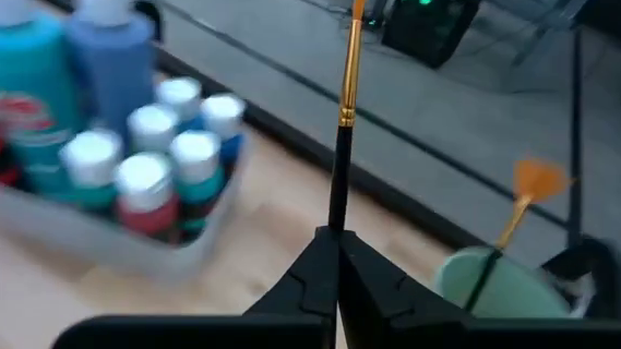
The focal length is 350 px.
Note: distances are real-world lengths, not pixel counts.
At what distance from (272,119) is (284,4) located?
2594 millimetres

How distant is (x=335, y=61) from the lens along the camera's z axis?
229.7 centimetres

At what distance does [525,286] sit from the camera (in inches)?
8.50

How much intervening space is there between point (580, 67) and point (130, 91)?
154.77 inches

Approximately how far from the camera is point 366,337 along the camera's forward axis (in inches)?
2.83

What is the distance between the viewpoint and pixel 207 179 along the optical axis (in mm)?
233

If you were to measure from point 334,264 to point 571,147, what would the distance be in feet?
9.035

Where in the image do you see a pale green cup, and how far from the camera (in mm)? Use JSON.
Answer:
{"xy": [500, 286], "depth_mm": 211}

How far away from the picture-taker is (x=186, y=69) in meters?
0.418

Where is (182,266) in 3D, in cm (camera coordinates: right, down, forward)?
(-9.0, 6.5, 24.6)

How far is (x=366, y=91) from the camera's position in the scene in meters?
2.120

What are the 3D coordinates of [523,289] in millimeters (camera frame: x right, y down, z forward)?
(129, 70, 214)

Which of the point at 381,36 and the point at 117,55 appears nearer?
the point at 117,55

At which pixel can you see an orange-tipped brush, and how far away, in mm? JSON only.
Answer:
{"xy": [530, 193], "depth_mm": 199}

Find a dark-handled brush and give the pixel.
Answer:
(338, 149)

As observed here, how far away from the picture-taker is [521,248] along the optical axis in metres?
1.570

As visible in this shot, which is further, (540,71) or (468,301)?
(540,71)

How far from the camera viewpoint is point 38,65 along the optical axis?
7.88 inches

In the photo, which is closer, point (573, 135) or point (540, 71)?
point (573, 135)

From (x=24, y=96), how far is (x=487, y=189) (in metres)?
1.901
